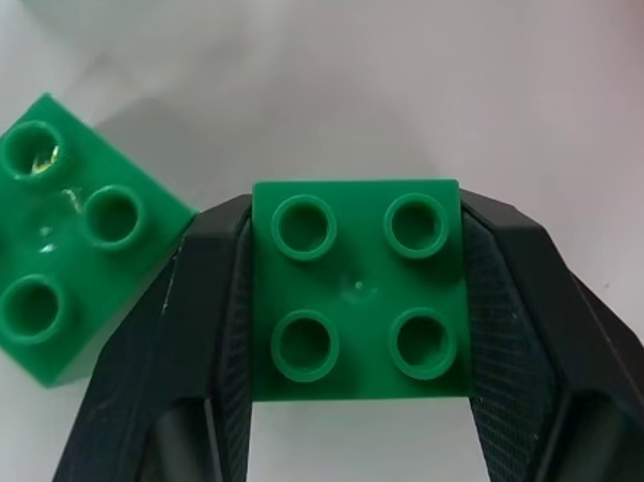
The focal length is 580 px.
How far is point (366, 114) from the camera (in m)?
0.115
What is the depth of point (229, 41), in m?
0.118
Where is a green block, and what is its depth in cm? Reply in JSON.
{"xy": [364, 306], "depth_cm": 8.3}
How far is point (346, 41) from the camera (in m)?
0.119
